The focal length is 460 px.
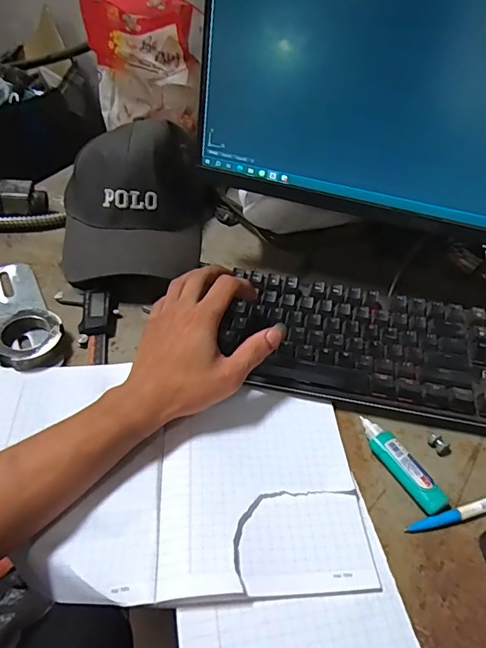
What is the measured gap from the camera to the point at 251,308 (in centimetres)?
46.3

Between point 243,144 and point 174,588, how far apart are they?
413 mm

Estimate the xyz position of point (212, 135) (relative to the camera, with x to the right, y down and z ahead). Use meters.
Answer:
(-0.031, -0.196, 0.480)

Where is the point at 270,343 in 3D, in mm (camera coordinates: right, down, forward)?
(24, 16, 400)

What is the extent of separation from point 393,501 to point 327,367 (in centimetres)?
12.6

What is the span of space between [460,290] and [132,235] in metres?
0.401

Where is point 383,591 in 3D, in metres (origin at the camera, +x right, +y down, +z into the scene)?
(0.098, 0.187, 0.323)

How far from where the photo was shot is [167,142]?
1.845 ft

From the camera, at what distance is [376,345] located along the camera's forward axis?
44.7 centimetres

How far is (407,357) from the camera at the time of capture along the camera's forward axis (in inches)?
17.29

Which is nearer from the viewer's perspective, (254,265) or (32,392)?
(32,392)

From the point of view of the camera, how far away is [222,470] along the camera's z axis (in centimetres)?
36.8

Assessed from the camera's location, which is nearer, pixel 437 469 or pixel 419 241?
pixel 437 469

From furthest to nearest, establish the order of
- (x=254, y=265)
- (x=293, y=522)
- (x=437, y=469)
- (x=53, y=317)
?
(x=254, y=265), (x=53, y=317), (x=437, y=469), (x=293, y=522)

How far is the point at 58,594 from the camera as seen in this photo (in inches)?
13.53

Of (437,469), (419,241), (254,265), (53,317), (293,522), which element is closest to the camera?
(293,522)

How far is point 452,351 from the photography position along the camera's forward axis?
44.4 cm

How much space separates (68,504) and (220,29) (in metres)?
0.429

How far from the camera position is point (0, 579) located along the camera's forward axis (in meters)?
0.948

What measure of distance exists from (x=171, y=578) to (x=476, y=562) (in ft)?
0.734

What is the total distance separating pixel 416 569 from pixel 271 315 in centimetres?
24.6

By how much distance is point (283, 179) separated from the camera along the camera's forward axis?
0.481 m

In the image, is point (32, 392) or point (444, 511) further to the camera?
point (32, 392)
